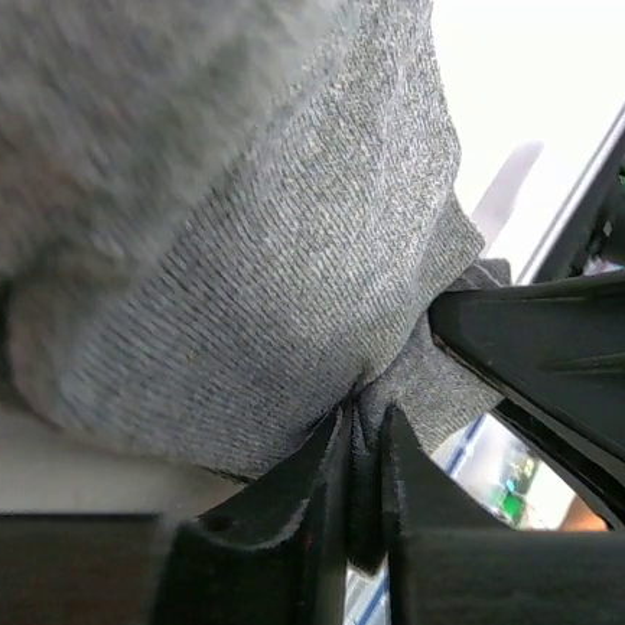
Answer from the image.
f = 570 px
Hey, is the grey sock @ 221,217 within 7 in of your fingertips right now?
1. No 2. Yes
2

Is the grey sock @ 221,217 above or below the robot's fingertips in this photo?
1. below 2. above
2

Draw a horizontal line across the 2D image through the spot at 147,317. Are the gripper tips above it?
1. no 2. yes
1

